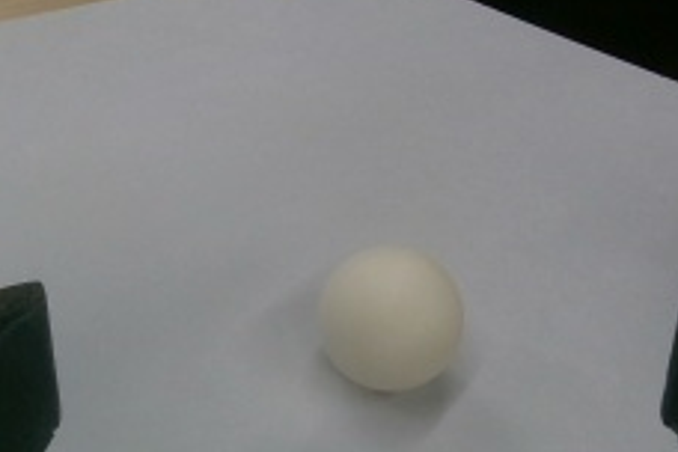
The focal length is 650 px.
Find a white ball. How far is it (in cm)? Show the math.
Pixel: (394, 313)
Edge pixels: (319, 319), (462, 319)
Span in the image = 462 − 319 = 143 px
Real span ≈ 3.8 cm
Depth = focal length × real span / span in the image = 650 × 3.8 / 143 = 17.3 cm
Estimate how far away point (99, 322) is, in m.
0.193
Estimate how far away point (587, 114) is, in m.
0.336
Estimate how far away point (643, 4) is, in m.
0.684
